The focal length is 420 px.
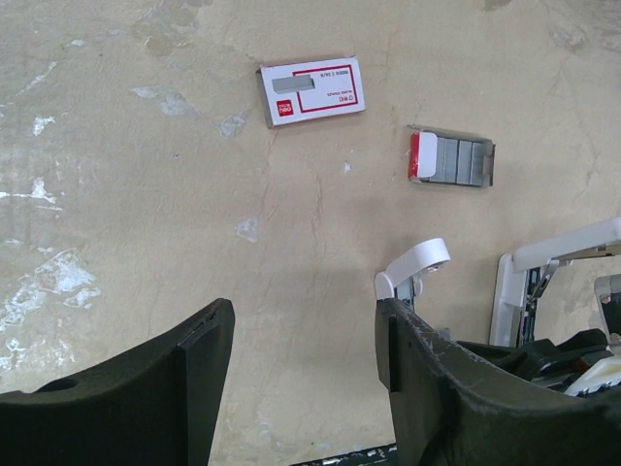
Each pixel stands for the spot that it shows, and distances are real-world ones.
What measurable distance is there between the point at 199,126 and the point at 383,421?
0.268 meters

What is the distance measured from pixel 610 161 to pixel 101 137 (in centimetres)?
45.0

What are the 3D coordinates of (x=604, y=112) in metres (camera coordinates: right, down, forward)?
(0.289, -0.118, 0.391)

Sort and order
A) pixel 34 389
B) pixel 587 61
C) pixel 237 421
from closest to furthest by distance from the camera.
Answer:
pixel 34 389 → pixel 237 421 → pixel 587 61

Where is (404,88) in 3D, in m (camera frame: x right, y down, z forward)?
(0.072, -0.111, 0.317)

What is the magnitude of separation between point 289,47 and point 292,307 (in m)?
0.182

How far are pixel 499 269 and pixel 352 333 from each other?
147mm

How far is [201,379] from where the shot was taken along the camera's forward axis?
108 millimetres

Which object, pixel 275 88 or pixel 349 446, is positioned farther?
pixel 349 446

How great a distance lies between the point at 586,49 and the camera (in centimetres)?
37.7

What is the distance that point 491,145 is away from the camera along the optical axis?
33.8 centimetres

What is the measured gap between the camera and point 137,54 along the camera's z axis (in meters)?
0.257

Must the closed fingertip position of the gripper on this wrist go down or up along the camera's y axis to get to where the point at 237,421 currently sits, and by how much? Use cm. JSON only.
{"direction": "down", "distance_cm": 10.8}

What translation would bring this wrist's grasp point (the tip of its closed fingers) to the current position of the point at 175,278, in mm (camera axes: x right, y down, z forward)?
(-87, 3, 127)

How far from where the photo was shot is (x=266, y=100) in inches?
11.14

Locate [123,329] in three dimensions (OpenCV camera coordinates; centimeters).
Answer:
(-11.8, 6.1, 26.8)

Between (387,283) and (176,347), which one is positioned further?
(387,283)

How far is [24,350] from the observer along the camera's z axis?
0.252 meters

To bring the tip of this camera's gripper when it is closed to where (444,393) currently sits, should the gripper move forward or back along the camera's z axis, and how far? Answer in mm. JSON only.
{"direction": "back", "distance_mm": 76}

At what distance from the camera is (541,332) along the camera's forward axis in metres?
0.388

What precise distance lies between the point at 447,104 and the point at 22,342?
0.336m

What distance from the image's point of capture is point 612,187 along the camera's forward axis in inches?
15.88

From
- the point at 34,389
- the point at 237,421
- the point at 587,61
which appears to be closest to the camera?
the point at 34,389

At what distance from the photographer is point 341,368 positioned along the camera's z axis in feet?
1.053

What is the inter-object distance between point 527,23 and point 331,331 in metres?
0.311

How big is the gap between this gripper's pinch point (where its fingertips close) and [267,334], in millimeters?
161

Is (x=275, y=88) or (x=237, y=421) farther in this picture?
(x=237, y=421)
